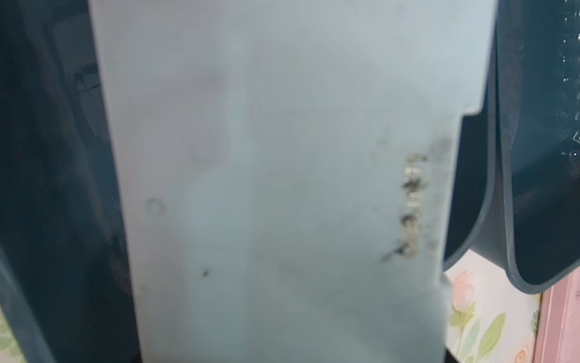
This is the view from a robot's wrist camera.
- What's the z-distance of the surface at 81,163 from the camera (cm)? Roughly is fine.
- 17 cm
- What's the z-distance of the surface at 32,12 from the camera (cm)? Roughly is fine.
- 15 cm
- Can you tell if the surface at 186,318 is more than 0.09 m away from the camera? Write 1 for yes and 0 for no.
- 0
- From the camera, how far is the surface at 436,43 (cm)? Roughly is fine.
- 5 cm
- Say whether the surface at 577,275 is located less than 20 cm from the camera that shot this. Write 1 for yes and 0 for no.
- 0
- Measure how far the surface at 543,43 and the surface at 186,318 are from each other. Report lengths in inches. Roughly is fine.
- 15 in
